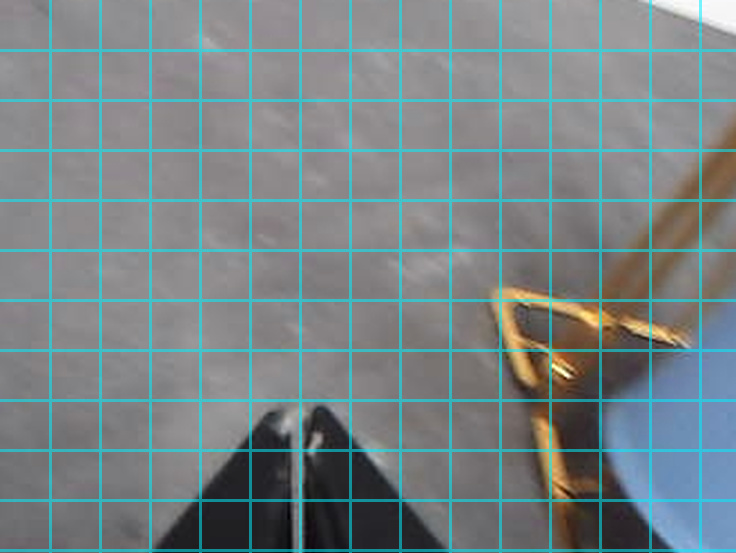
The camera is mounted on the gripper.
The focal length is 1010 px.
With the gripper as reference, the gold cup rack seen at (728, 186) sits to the right.
